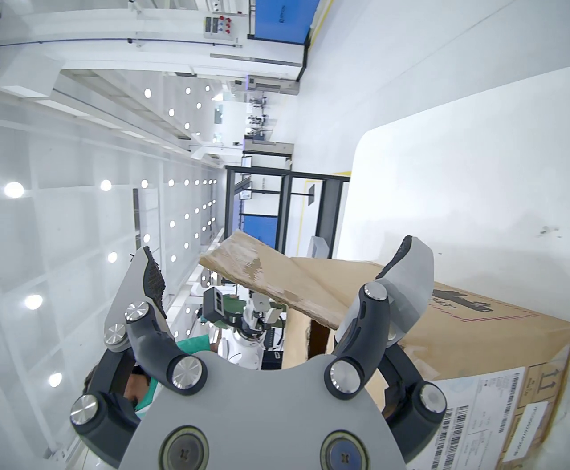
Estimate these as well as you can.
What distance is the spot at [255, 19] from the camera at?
Close to 3.44 meters.
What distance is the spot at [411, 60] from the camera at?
Close to 1.21 meters.
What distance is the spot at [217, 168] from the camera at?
Close to 6.30 meters.
